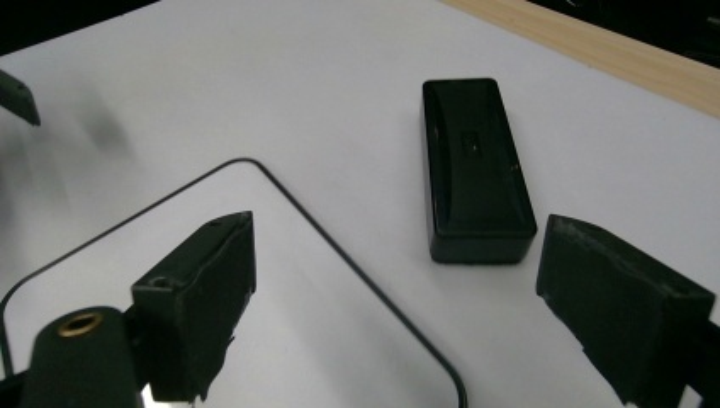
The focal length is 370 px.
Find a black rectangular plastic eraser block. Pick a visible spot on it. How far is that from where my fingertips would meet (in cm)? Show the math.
Where the fingertips would meet: pixel (388, 225), depth ≈ 11.2 cm
Black rectangular plastic eraser block: pixel (474, 167), depth ≈ 19.8 cm
Ahead = object depth - fingertip depth = 19.8 - 11.2 = 8.6 cm
Right of the fingertips ≈ 5.3 cm
Down from the fingertips ≈ -2.6 cm
Total distance = sqrt(ahead^2 + right^2 + down^2) = sqrt(8.6^2 + 5.3^2 + (-2.6)^2) = 10.4 cm
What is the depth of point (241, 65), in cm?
33.4
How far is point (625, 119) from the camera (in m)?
0.25
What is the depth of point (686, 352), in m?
0.06
